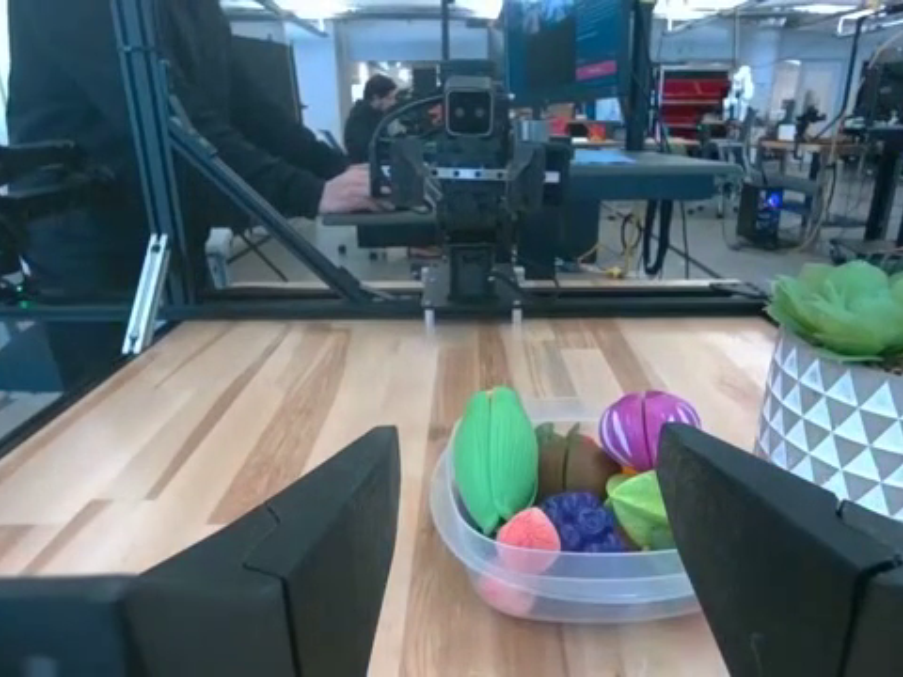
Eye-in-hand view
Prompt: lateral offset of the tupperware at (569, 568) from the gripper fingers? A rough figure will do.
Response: right by 34mm

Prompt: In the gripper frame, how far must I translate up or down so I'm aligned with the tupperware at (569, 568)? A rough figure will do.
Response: down by 141mm

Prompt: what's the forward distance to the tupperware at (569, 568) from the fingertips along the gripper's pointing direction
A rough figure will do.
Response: ~131mm

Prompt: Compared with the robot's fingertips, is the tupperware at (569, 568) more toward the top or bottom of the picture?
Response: bottom

